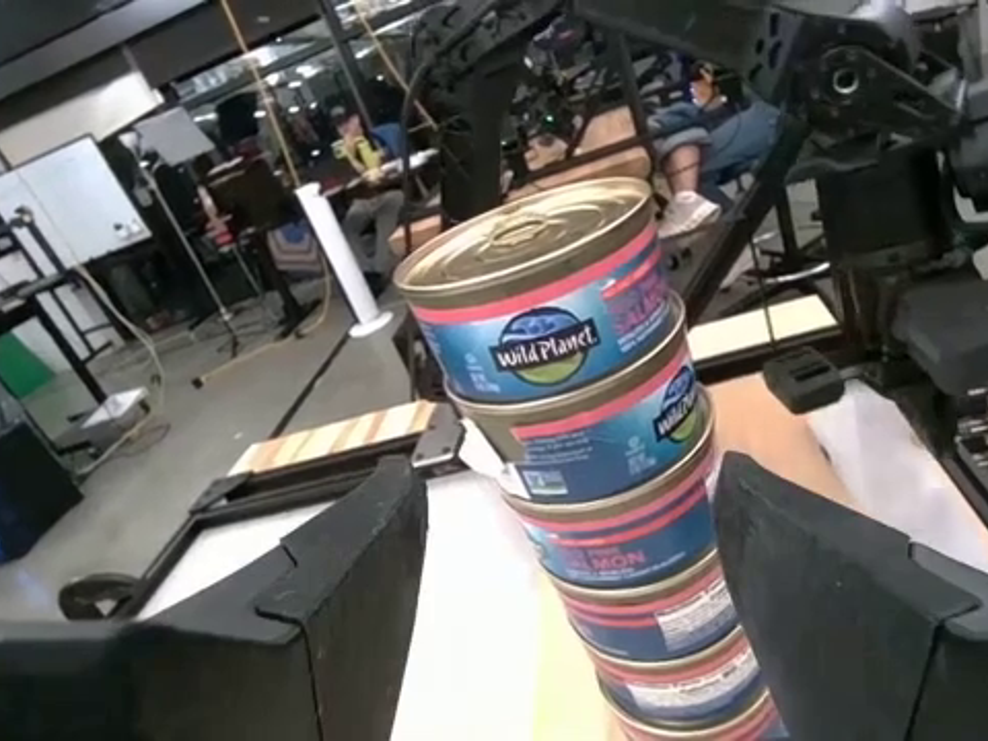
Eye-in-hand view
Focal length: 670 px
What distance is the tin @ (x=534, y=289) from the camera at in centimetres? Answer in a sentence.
The estimated depth of the tin @ (x=534, y=289) from the camera is 14.2 cm.
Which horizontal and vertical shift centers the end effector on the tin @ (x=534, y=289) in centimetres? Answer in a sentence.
To point right at the tin @ (x=534, y=289), I need to shift 0.4 cm left and 2.4 cm up.
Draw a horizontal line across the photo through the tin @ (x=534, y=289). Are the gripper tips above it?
No.
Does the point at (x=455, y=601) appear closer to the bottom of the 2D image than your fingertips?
Yes.
